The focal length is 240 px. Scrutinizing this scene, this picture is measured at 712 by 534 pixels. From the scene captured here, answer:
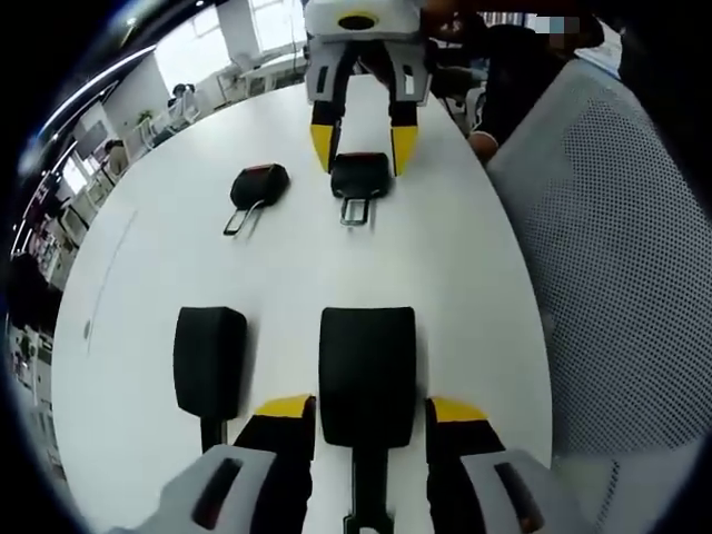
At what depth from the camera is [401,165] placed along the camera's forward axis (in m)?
0.188

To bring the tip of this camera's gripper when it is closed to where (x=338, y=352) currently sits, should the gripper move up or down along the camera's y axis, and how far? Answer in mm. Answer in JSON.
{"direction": "up", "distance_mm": 24}

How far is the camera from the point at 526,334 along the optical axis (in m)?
0.138

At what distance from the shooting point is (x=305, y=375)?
0.138 meters

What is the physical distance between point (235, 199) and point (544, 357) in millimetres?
302

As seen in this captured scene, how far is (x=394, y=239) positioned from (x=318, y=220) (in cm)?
6.6

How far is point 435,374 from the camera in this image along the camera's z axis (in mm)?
133

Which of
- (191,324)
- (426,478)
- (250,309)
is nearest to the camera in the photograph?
(426,478)

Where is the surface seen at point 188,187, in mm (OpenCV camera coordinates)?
(-257, -138, 249)

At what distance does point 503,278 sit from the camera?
0.517 ft

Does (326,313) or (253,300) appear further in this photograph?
(253,300)

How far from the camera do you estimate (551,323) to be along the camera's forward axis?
5.75 inches

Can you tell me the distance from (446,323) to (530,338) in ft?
0.219

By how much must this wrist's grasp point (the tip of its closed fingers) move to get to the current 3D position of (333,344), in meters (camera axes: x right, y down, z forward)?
(-0.020, -0.027, 0.001)

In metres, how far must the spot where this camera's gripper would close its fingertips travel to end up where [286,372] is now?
0.060

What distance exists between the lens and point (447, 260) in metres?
0.167

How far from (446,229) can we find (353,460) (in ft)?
0.576

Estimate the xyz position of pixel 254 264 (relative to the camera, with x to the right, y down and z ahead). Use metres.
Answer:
(-0.092, -0.015, 0.177)

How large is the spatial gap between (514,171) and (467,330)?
0.173 m

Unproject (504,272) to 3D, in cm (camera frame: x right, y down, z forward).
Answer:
(10.6, -0.8, 16.0)

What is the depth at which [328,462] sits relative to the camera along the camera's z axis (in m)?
0.112

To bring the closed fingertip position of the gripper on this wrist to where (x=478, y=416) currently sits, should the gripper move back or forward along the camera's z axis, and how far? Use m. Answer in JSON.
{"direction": "back", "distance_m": 0.039}

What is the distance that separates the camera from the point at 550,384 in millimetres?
120

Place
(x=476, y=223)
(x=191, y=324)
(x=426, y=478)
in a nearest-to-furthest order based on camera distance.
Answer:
1. (x=426, y=478)
2. (x=191, y=324)
3. (x=476, y=223)

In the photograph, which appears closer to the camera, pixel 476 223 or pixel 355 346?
pixel 355 346

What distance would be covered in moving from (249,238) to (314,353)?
11.9 centimetres
